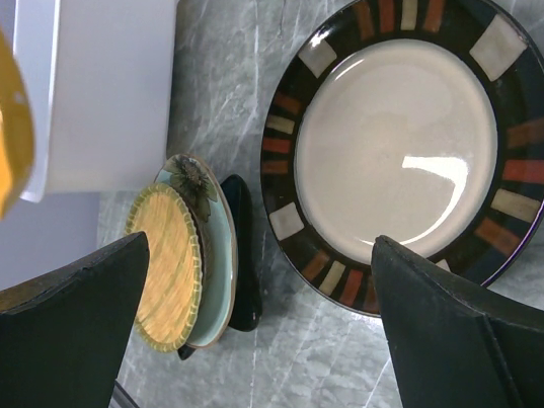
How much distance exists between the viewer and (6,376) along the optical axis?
0.238 feet

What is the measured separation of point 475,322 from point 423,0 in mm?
239

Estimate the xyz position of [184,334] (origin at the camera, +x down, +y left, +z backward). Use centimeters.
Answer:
(12.5, 8.3, -38.2)

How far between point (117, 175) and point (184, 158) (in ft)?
0.453

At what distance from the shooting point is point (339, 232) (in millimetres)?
310

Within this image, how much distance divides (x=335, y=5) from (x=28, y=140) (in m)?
0.270

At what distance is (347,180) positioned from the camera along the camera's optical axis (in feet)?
1.007

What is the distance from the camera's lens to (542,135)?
19.9 cm

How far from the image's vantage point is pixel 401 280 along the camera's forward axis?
0.114m

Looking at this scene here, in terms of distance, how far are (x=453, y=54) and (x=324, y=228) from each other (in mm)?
153

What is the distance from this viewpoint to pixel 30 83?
0.628 m

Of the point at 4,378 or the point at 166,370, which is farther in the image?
the point at 166,370

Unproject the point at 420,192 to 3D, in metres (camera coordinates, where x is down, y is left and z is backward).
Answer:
(-0.007, -0.099, -0.263)

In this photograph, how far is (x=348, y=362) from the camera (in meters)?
0.329

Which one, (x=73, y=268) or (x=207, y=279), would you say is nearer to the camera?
(x=73, y=268)

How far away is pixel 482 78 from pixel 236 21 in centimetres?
31.7

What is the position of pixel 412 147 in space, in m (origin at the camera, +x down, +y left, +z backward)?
(-0.038, -0.095, -0.269)

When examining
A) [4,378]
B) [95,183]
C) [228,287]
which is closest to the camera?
[4,378]

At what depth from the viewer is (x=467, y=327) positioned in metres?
0.075

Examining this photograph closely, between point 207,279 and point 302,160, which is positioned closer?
point 302,160

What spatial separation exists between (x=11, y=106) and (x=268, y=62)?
258mm

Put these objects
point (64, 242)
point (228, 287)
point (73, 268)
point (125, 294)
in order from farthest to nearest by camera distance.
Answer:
point (64, 242) → point (228, 287) → point (125, 294) → point (73, 268)

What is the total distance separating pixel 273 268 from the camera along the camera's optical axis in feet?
1.317
